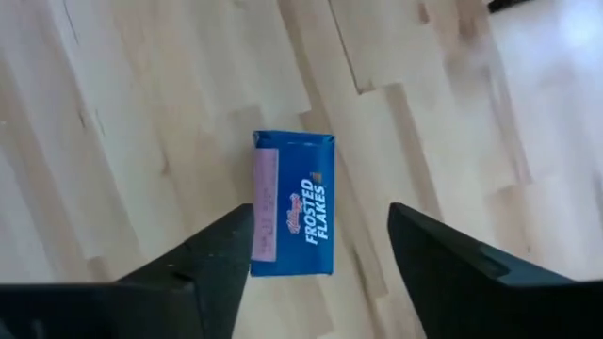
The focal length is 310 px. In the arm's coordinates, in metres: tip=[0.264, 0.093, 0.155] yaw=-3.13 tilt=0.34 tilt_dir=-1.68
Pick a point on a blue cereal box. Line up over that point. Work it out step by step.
Blue cereal box: pixel (294, 170)
Where the gripper would land: (318, 203)
Gap right in the picture ≈ -0.012 m
Gap up in the picture ≈ 0.015 m
Picture right, in the arm's axes = (cos(yaw), sin(yaw)) = (cos(-3.13), sin(-3.13)) = (-1.000, -0.012)
Picture up, in the arm's axes = (-sin(yaw), cos(yaw)) = (0.012, -1.000)
Move = gap right × picture right + gap up × picture up = -0.012 × (-1.000, -0.012) + 0.015 × (0.012, -1.000) = (0.012, -0.015) m
New position = tip + move = (0.264, 0.093) + (0.012, -0.015) = (0.276, 0.078) m
Length of the move = √(0.012² + (-0.015)²) = 0.019 m
Lined up to begin with (within 0.02 m)? 0.019 < 0.02, so yes
